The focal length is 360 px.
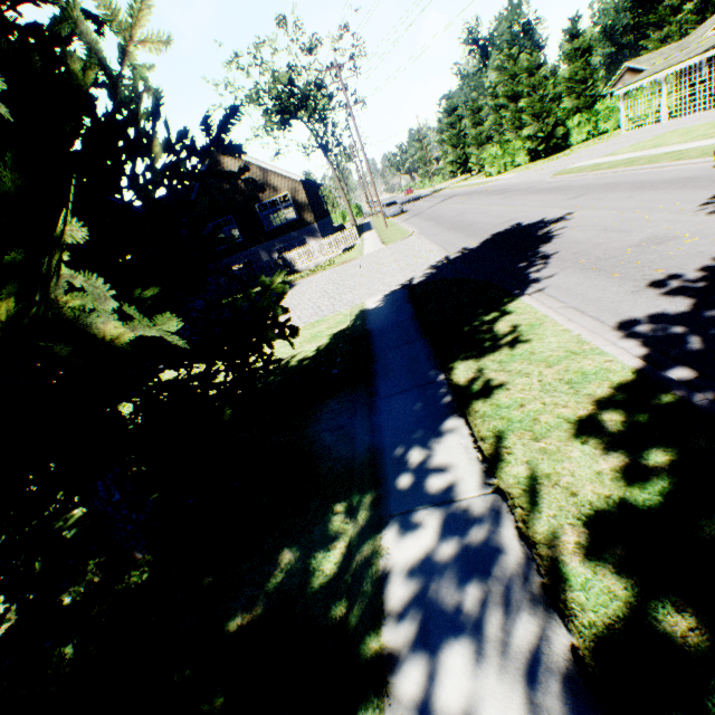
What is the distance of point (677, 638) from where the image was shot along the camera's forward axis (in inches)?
78.3

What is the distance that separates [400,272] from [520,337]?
803 centimetres

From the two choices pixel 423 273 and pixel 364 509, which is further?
pixel 423 273

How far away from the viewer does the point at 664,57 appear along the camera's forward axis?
30141 mm

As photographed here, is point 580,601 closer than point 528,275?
Yes

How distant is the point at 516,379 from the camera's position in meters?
4.67

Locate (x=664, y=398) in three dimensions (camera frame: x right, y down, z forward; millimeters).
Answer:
(3031, 403, 3533)

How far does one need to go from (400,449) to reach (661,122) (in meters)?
38.6

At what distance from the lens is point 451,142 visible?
56.9m

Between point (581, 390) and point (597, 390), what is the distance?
15 cm

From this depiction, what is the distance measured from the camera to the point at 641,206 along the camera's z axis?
10.0 m

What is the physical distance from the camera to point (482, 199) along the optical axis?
990 inches

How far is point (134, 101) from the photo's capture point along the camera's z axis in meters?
2.37

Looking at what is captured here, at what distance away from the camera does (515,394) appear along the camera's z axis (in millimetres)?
4387

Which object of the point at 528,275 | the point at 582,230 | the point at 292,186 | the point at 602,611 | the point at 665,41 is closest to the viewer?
the point at 602,611

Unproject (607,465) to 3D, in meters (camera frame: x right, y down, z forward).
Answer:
(2.16, 0.93, 3.10)

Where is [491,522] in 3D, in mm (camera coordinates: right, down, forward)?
(1124, 1387, 3010)

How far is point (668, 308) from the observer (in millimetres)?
5090

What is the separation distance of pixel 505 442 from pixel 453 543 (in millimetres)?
1266

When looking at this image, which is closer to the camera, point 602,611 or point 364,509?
point 602,611

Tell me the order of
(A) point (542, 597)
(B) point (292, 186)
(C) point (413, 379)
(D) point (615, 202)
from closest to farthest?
(A) point (542, 597)
(C) point (413, 379)
(D) point (615, 202)
(B) point (292, 186)

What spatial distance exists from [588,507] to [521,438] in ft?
3.18

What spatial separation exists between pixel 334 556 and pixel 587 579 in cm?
205
